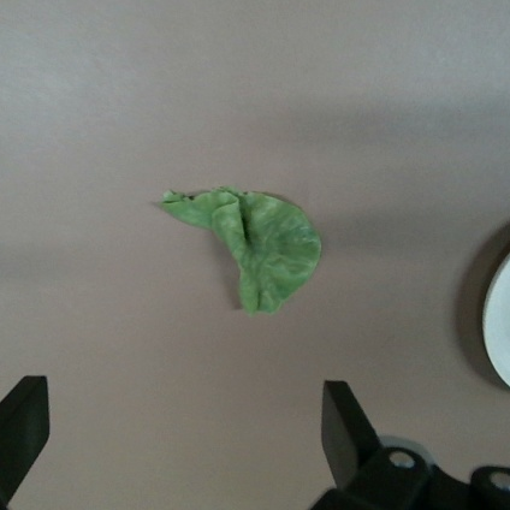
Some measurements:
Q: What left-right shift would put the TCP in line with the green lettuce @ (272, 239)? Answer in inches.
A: Looks like 2.3 inches to the right.
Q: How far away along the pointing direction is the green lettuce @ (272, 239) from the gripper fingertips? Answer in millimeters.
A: 245 millimeters along the approach axis.
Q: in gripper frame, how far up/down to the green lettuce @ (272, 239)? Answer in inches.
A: It's 1.1 inches up in the gripper's frame.
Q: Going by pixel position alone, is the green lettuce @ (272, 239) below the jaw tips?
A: No.
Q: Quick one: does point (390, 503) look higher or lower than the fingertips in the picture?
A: In the picture, point (390, 503) appears lower than the fingertips.
